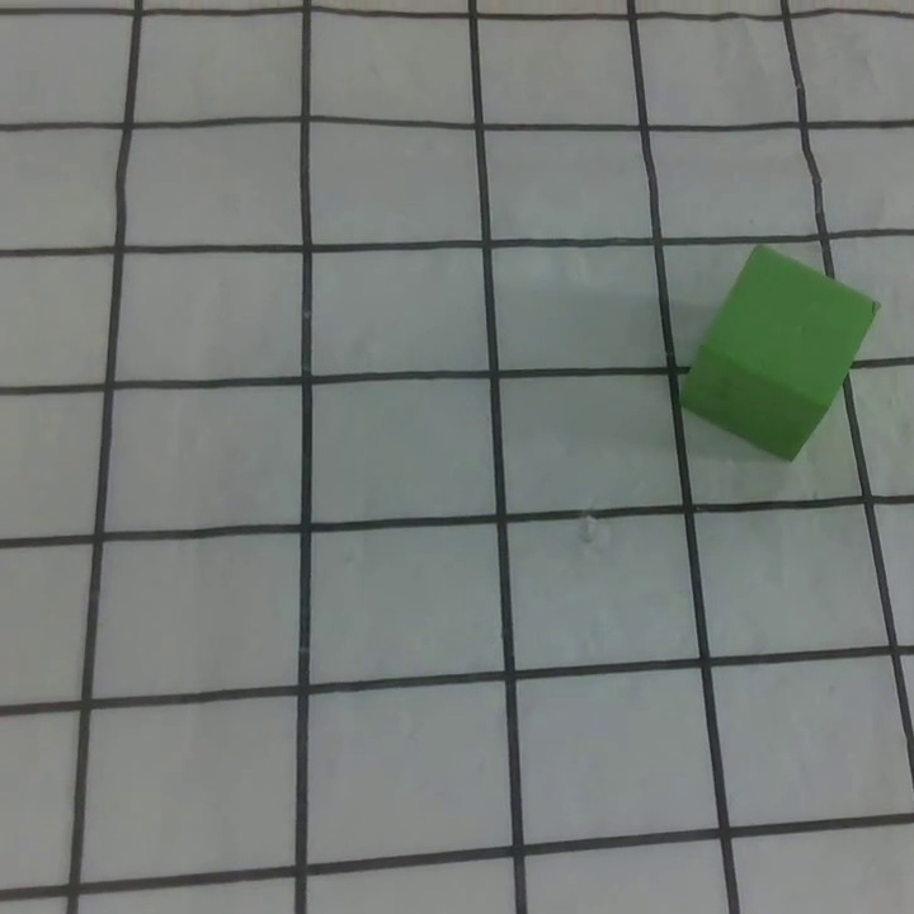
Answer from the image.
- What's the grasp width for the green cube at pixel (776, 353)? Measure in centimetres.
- 3.4 centimetres
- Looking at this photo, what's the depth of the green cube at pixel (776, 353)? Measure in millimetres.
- 276 millimetres
